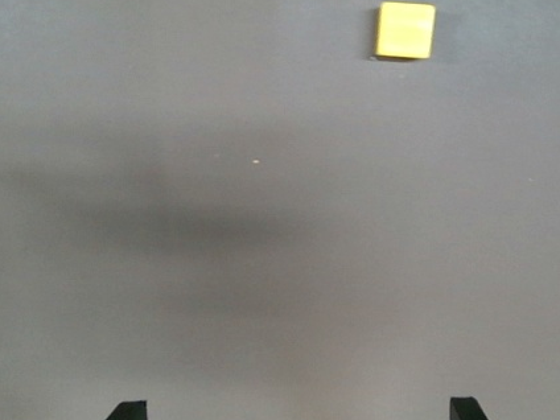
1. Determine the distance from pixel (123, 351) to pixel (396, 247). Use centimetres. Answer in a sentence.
The segment joining pixel (123, 351) and pixel (396, 247) has a length of 38.1 centimetres.
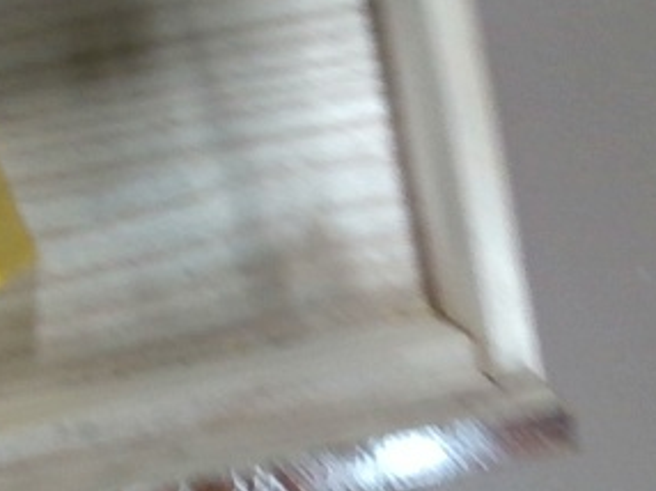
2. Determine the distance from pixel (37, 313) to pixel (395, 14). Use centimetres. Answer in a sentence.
The segment joining pixel (37, 313) and pixel (395, 14) has a length of 12.2 centimetres.
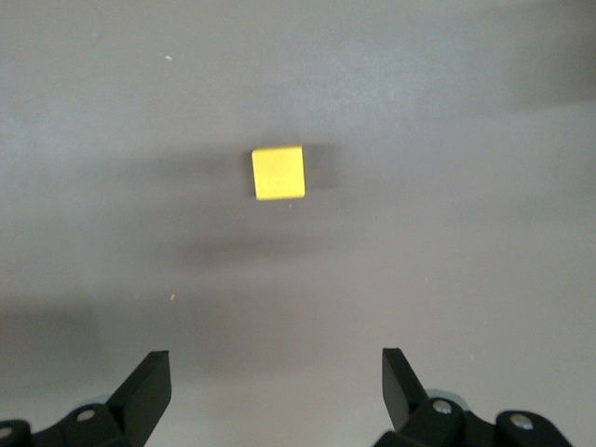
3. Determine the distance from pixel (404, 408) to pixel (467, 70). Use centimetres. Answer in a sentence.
The segment joining pixel (404, 408) and pixel (467, 70) has a length of 36.6 centimetres.
